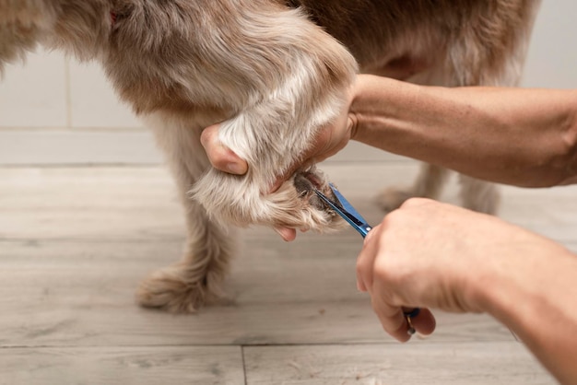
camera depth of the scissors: 78 cm.
